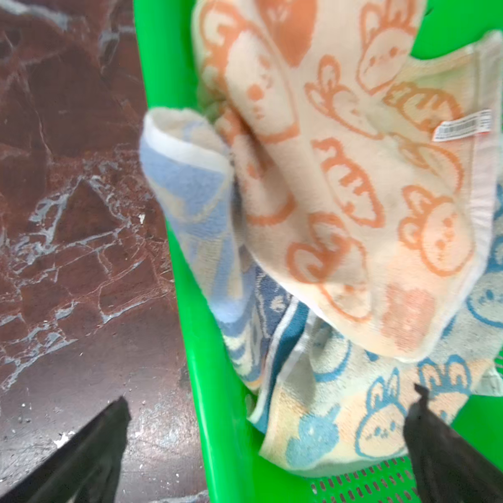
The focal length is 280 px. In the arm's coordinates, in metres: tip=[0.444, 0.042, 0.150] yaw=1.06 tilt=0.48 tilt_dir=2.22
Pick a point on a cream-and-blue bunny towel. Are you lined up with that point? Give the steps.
Cream-and-blue bunny towel: pixel (341, 418)
Going straight down, the gripper lands at: (238, 352)
Error right in the picture ≈ 0.077 m
Error up in the picture ≈ -0.062 m
Picture right, in the arm's axes = (cos(yaw), sin(yaw)) = (cos(1.06), sin(1.06)) = (0.489, 0.872)
Picture up, in the arm's axes = (-sin(yaw), cos(yaw)) = (-0.872, 0.489)
Move = error right × picture right + error up × picture up = 0.077 × (0.489, 0.872) + (-0.062) × (-0.872, 0.489) = (0.092, 0.037) m
New position = tip + move = (0.444, 0.042) + (0.092, 0.037) = (0.536, 0.079) m
Length of the move = √(0.092² + 0.037²) = 0.099 m
Lined up (within 0.02 m)? 0.099 ≥ 0.02, so no
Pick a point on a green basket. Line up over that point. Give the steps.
Green basket: pixel (201, 348)
Going straight down, the gripper lands at: (238, 352)
Error right in the picture ≈ -0.019 m
Error up in the picture ≈ 0.009 m
Picture right, in the arm's axes = (cos(yaw), sin(yaw)) = (cos(1.06), sin(1.06)) = (0.489, 0.872)
Picture up, in the arm's axes = (-sin(yaw), cos(yaw)) = (-0.872, 0.489)
Move = error right × picture right + error up × picture up = -0.019 × (0.489, 0.872) + 0.009 × (-0.872, 0.489) = (-0.017, -0.012) m
New position = tip + move = (0.444, 0.042) + (-0.017, -0.012) = (0.427, 0.030) m
Length of the move = √((-0.017)² + (-0.012)²) = 0.021 m
Lined up already (within 0.02 m)? 0.021 ≥ 0.02, so no
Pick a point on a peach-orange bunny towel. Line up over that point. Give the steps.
Peach-orange bunny towel: pixel (349, 173)
Going straight down, the gripper lands at: (238, 352)
Error right in the picture ≈ 0.069 m
Error up in the picture ≈ 0.093 m
Picture right, in the arm's axes = (cos(yaw), sin(yaw)) = (cos(1.06), sin(1.06)) = (0.489, 0.872)
Picture up, in the arm's axes = (-sin(yaw), cos(yaw)) = (-0.872, 0.489)
Move = error right × picture right + error up × picture up = 0.069 × (0.489, 0.872) + 0.093 × (-0.872, 0.489) = (-0.047, 0.106) m
New position = tip + move = (0.444, 0.042) + (-0.047, 0.106) = (0.397, 0.148) m
Length of the move = √((-0.047)² + 0.106²) = 0.116 m
Lined up already (within 0.02 m)? 0.116 ≥ 0.02, so no
